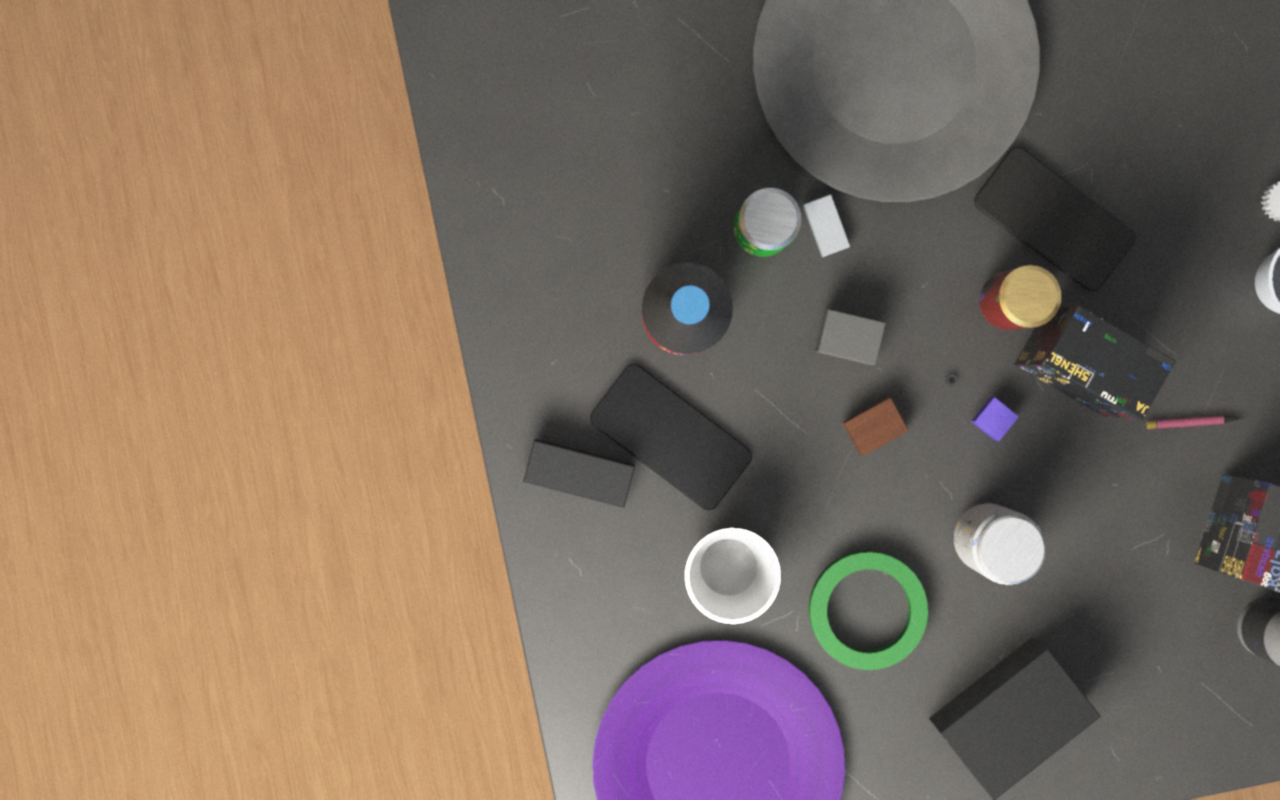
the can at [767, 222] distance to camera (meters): 2.12
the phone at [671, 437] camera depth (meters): 2.25
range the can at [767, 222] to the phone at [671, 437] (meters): 0.24
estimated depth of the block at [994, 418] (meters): 2.23
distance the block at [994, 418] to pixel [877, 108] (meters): 0.30
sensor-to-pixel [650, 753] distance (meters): 2.26
